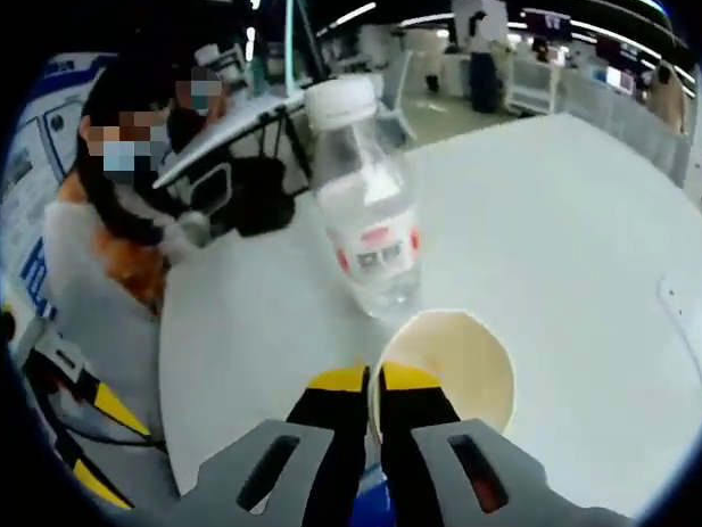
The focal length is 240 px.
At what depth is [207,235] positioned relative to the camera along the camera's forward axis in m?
0.79

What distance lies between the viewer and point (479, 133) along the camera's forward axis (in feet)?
1.27

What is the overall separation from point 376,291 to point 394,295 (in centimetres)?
1.6

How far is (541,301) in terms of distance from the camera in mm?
164

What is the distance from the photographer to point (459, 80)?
2.61 meters

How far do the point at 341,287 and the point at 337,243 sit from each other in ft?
0.36

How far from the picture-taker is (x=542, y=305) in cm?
16.1

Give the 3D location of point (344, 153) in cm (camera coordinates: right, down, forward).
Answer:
(-0.3, -4.9, 9.9)

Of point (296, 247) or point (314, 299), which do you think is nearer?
point (314, 299)

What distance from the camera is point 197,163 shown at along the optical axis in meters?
0.27

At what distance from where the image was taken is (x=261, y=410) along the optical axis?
6.56 inches

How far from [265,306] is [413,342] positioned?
171 mm

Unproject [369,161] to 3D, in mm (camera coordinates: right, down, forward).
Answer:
(8, -45, 100)

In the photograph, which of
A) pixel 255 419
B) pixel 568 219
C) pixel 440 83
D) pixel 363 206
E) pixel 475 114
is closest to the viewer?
pixel 363 206

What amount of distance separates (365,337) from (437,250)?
0.363 ft

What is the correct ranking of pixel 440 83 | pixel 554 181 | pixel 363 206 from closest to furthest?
pixel 363 206, pixel 554 181, pixel 440 83

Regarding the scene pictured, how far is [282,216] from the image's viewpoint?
312 mm

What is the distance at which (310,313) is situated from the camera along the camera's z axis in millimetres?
220

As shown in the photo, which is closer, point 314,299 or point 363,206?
point 363,206

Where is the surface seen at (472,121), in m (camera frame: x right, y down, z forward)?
(1.402, -1.659, 2.206)

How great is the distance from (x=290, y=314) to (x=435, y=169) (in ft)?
0.93

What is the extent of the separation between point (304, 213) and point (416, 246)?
22.2 cm

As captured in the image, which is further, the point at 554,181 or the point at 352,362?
the point at 554,181
